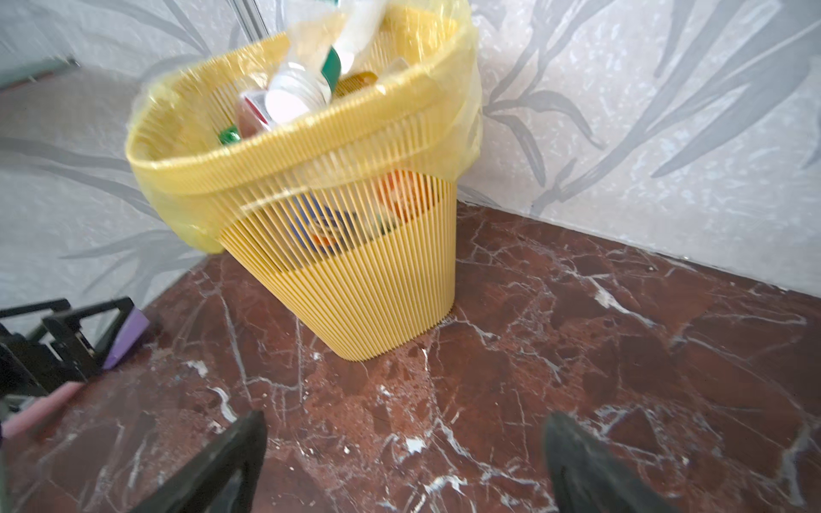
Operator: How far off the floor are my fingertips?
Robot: Roughly 25.7 cm.
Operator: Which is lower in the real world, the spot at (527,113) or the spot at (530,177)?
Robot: The spot at (530,177).
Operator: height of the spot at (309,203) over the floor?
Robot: Roughly 25.6 cm.
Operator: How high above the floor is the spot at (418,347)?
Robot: Roughly 0.0 cm.
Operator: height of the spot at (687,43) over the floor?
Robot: Roughly 22.4 cm.
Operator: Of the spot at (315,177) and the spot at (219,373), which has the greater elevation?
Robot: The spot at (315,177).
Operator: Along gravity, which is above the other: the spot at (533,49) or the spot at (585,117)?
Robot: The spot at (533,49).
